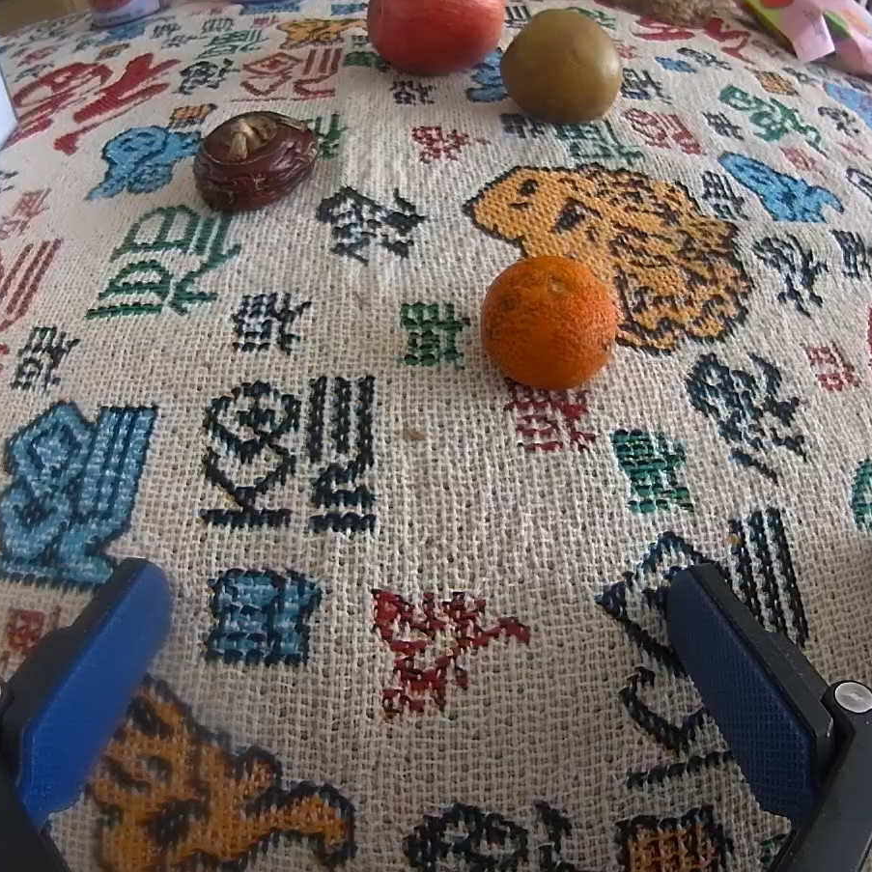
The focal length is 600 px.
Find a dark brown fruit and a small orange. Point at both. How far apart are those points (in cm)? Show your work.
Dark brown fruit: at (560, 67), depth ≈ 19.5 cm
Small orange: at (549, 320), depth ≈ 12.7 cm
Gap in the image plane ≈ 11.1 cm
Depth gap = 19.5 - 12.7 = 6.8 cm
Total distance = √(gap in the image plane² + depth gap²) = √(11.1² + 6.8²) = 13.0 cm
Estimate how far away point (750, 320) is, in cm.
15.9
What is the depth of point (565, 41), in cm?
19.1
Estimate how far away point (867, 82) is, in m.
0.328
